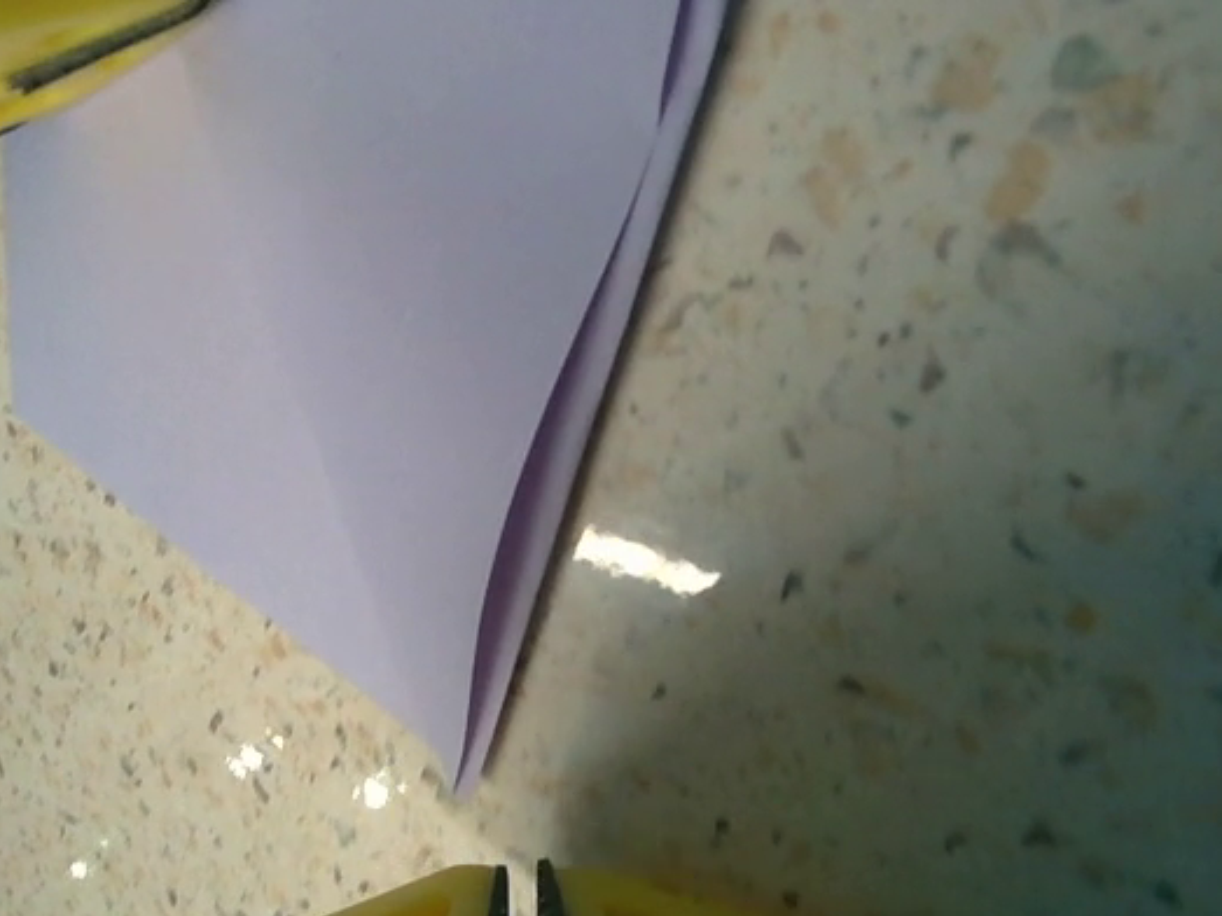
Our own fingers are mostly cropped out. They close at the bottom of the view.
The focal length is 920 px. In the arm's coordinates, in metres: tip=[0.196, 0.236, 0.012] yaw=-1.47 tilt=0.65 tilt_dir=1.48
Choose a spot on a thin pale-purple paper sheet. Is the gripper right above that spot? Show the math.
Thin pale-purple paper sheet: at (311, 246)
Going straight down, the gripper lands at: (560, 876)
Error right in the image ≈ -0.030 m
Error up in the image ≈ 0.064 m
Image right, in the arm's axes = (cos(yaw), sin(yaw)) = (cos(-1.47), sin(-1.47)) = (0.101, -0.995)
Image up, in the arm's axes = (-sin(yaw), cos(yaw)) = (0.995, 0.101)
Move = error right * image right + error up * image up = -0.030 * (0.101, -0.995) + 0.064 * (0.995, 0.101) = (0.061, 0.036) m
Goal = tip + move = (0.196, 0.236) + (0.061, 0.036) = (0.257, 0.272) m
Distance to move = sqrt(0.061^2 + 0.036^2) = 0.071 m
Lined up (within 0.02 m)? 0.071 >= 0.02, so no
